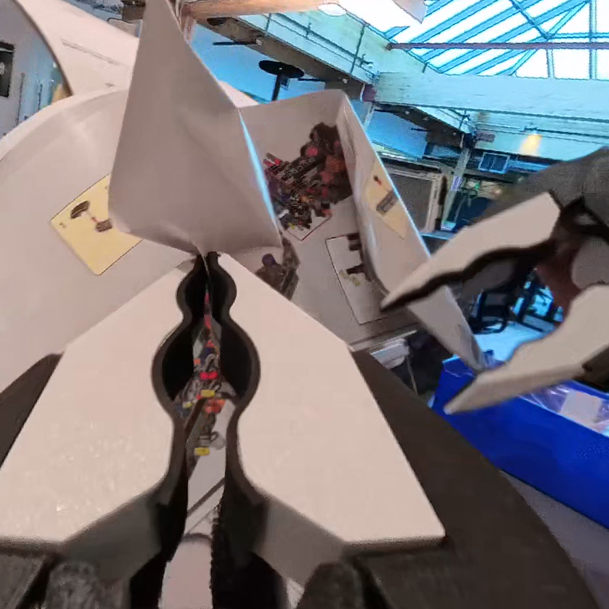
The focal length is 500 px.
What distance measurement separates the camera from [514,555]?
68 millimetres

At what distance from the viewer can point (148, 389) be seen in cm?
8.3

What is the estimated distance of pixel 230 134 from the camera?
0.13m

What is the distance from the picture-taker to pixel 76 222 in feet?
0.77
